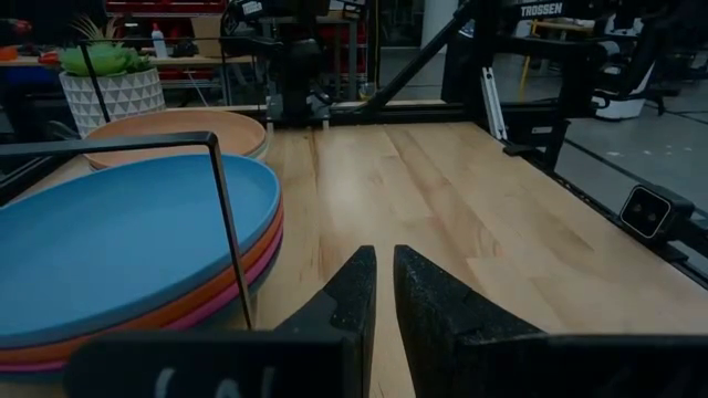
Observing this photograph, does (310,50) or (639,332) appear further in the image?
(310,50)

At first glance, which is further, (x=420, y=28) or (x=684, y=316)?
(x=420, y=28)

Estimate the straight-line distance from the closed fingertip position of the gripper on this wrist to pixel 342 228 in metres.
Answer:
0.30

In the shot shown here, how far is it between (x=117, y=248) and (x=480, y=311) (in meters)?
0.25

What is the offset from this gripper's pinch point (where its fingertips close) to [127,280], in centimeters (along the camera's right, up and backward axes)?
(-14.7, -2.8, -10.4)

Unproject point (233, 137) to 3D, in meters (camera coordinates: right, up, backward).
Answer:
(-0.155, 0.082, -0.453)

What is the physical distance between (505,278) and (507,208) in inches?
5.68

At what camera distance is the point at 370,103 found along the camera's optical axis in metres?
0.77

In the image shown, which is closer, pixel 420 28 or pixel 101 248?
pixel 101 248

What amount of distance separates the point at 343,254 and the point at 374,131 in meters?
0.41

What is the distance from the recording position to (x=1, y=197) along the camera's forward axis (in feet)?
1.48

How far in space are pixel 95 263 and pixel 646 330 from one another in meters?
0.41

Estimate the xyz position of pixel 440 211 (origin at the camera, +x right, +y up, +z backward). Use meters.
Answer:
(0.105, -0.012, -0.445)

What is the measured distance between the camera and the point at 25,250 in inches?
8.95

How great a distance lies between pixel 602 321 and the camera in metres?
0.29

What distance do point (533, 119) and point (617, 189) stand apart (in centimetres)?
231.5

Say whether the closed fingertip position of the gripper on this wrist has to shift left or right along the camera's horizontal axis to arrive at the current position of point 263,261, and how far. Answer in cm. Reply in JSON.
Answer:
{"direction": "left", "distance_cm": 6.6}

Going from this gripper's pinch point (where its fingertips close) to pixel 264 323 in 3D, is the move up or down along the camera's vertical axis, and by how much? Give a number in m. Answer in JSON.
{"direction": "down", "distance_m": 0.078}

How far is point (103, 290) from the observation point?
8.07 inches

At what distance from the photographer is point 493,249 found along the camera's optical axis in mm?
379

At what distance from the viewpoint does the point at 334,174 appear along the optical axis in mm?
535

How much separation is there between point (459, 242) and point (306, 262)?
16.5 cm

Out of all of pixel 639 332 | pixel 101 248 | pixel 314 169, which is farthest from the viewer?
pixel 314 169

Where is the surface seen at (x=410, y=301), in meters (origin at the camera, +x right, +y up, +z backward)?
(0.013, -0.023, -0.083)

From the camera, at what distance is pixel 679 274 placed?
346 mm

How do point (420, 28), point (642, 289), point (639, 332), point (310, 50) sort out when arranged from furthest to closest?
point (420, 28) → point (310, 50) → point (642, 289) → point (639, 332)

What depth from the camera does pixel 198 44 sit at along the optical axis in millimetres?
2757
